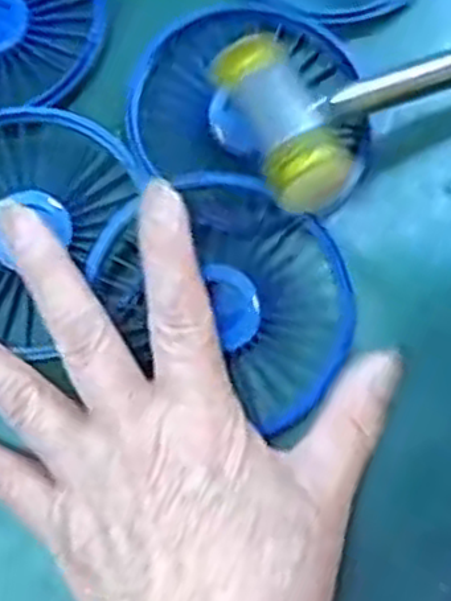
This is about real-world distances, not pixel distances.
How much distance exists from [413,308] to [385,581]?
0.095 metres

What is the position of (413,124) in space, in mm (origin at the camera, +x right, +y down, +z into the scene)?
(70, -65, 340)

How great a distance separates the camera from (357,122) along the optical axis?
0.985 feet

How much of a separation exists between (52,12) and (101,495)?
0.592ft

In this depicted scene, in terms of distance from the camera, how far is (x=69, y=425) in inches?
11.47

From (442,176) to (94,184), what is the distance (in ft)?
0.419

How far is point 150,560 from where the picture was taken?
0.273m

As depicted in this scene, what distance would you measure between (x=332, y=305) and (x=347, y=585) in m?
0.092

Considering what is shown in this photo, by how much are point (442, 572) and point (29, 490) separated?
14.0 cm

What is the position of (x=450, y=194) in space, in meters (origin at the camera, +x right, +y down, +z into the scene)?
(0.082, -0.039, 0.340)

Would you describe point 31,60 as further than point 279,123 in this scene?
Yes

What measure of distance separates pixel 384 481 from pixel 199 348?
9.1 cm

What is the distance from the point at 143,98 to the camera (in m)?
0.330

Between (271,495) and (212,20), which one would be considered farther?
(212,20)

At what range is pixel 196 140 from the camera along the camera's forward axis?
13.12 inches

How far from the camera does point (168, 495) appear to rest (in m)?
0.275

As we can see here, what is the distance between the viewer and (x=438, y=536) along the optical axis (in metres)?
0.327

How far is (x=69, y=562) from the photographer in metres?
0.289

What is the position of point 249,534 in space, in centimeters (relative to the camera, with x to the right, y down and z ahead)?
(0.7, 6.7, 27.5)

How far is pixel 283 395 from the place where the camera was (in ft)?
1.027

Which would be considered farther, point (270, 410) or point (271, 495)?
point (270, 410)
